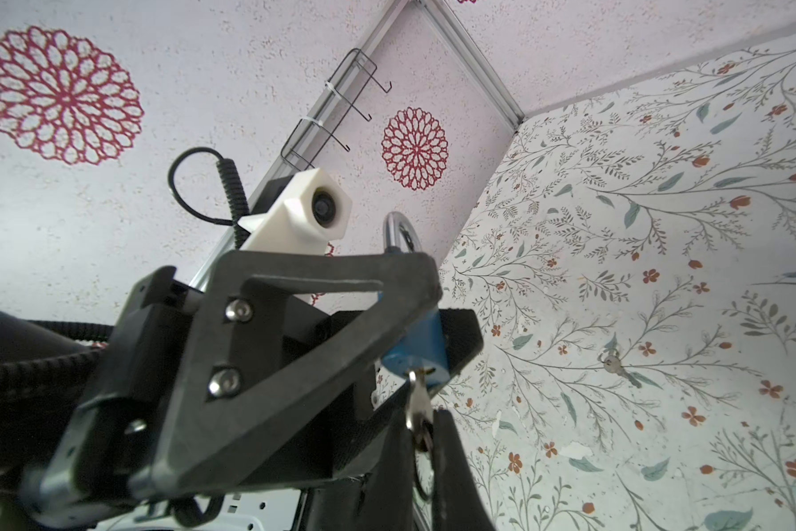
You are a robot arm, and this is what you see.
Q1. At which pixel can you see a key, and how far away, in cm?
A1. column 418, row 403, 9 cm

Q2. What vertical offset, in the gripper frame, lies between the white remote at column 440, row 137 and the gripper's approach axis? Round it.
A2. not found

